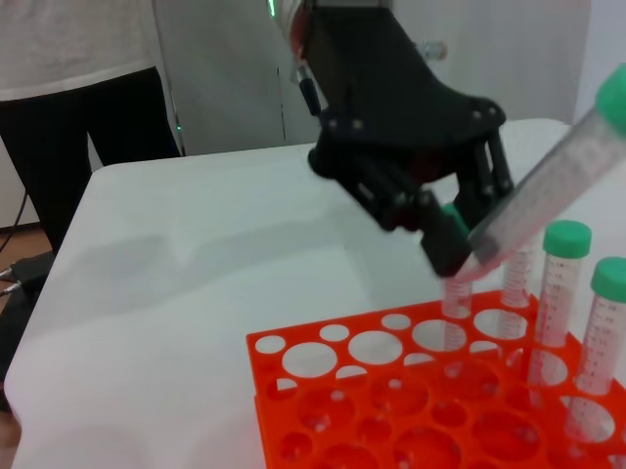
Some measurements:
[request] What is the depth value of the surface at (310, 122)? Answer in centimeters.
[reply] 182.3 cm
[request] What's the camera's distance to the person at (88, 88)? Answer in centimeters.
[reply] 110.8 cm
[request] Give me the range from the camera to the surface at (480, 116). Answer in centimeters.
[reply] 28.0 cm
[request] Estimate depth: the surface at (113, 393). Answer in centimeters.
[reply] 39.5 cm
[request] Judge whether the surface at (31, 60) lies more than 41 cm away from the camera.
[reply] yes
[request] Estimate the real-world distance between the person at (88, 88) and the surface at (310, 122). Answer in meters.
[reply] 0.823 m
